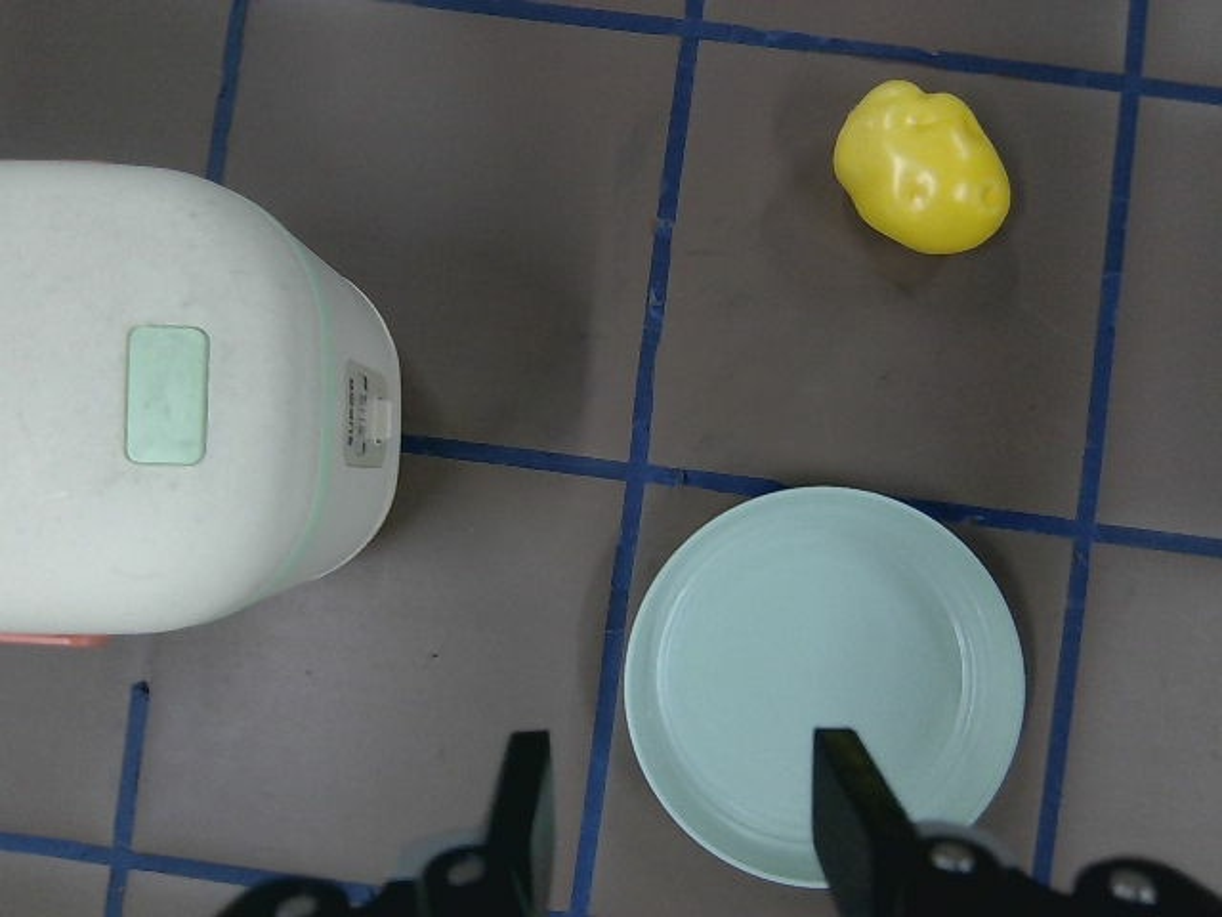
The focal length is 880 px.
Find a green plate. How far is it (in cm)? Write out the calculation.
Position in the image: (821, 606)
Edge pixels: (637, 758), (1003, 599)
Size in the image = √((1003 - 637)² + (758 - 599)²) = 399 px
Actual size ≈ 20.4 cm
Depth = focal length × actual size / size in the image = 880 × 20.4 / 399 = 45.0 cm
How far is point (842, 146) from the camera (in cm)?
44.6
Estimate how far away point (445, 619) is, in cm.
47.3
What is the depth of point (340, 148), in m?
0.478
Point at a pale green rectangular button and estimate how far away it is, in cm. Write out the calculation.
Position in the image: (167, 358)
Edge pixels: (165, 462), (169, 327)
Size in the image = √((169 - 165)² + (462 - 327)²) = 135 px
Actual size ≈ 4.4 cm
Depth = focal length × actual size / size in the image = 880 × 4.4 / 135 = 28.7 cm
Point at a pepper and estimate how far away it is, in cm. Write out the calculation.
Position in the image: (919, 167)
Edge pixels: (871, 92), (969, 249)
Size in the image = √((969 - 871)² + (249 - 92)²) = 185 px
Actual size ≈ 9.2 cm
Depth = focal length × actual size / size in the image = 880 × 9.2 / 185 = 43.8 cm
